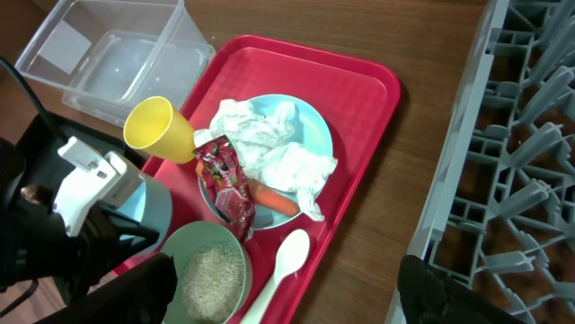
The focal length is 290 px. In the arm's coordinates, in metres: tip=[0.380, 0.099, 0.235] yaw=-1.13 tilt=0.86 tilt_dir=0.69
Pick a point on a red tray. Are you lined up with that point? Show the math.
Red tray: at (260, 66)
Spot straight below the gripper: (348, 278)
Gap right in the image ≈ -0.112 m
Gap up in the image ≈ 0.309 m
Image right, in the arm's axes = (cos(yaw), sin(yaw)) = (cos(-1.13), sin(-1.13)) = (0.427, -0.904)
Image up, in the arm's axes = (-sin(yaw), cos(yaw)) = (0.904, 0.427)
Move = gap right × image right + gap up × image up = -0.112 × (0.427, -0.904) + 0.309 × (0.904, 0.427) = (0.232, 0.233) m
Goal = tip + move = (0.380, 0.099) + (0.232, 0.233) = (0.612, 0.332) m
Length of the move = √(0.232² + 0.233²) = 0.329 m
Lined up (within 0.02 m)? 0.329 ≥ 0.02, so no
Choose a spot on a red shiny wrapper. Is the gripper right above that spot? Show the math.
Red shiny wrapper: at (225, 178)
Spot straight below the gripper: (348, 278)
Gap right in the image ≈ -0.135 m
Gap up in the image ≈ 0.112 m
Image right, in the arm's axes = (cos(yaw), sin(yaw)) = (cos(-1.13), sin(-1.13)) = (0.427, -0.904)
Image up, in the arm's axes = (-sin(yaw), cos(yaw)) = (0.904, 0.427)
Move = gap right × image right + gap up × image up = -0.135 × (0.427, -0.904) + 0.112 × (0.904, 0.427) = (0.044, 0.170) m
Goal = tip + move = (0.380, 0.099) + (0.044, 0.170) = (0.424, 0.269) m
Length of the move = √(0.044² + 0.170²) = 0.176 m
Lined up (within 0.02 m)? 0.176 ≥ 0.02, so no
